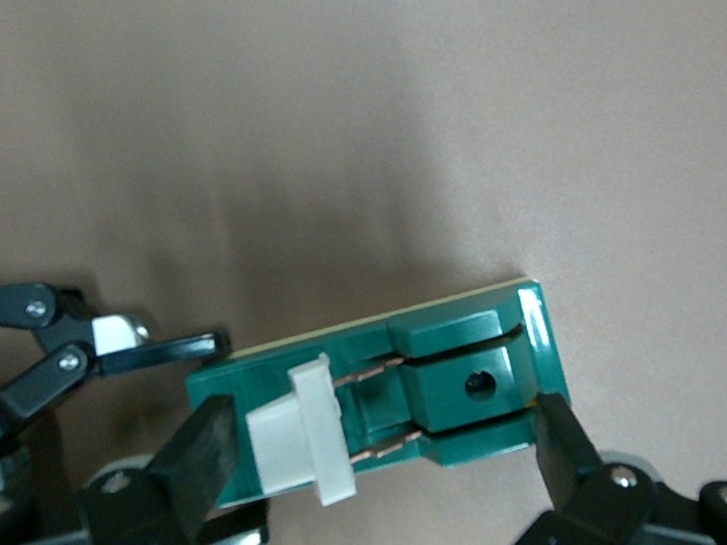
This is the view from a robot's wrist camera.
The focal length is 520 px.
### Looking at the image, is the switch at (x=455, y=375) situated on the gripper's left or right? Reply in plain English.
In this image, the switch at (x=455, y=375) sits on the gripper's right.

